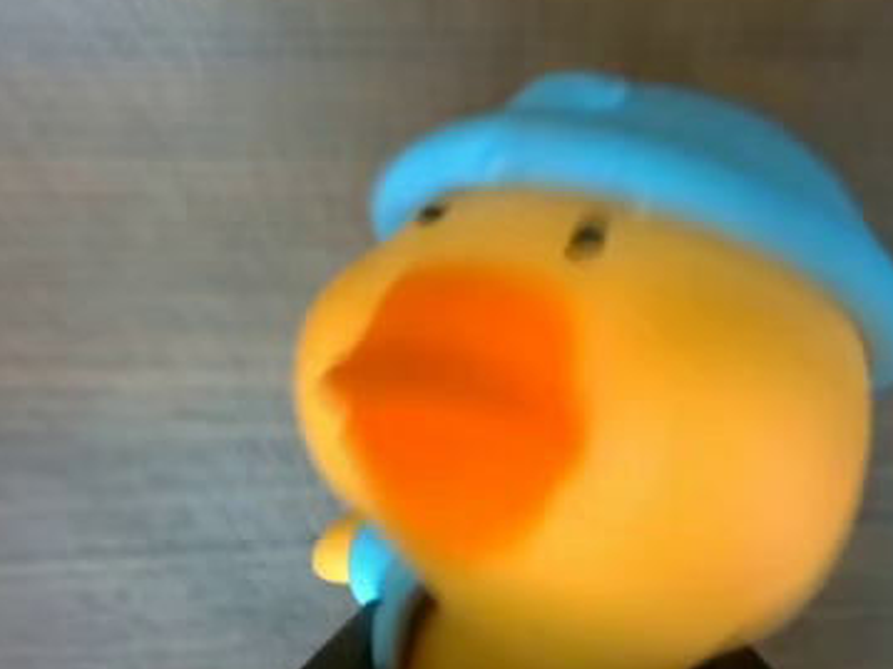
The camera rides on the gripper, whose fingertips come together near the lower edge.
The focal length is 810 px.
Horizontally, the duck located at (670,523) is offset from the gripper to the right.
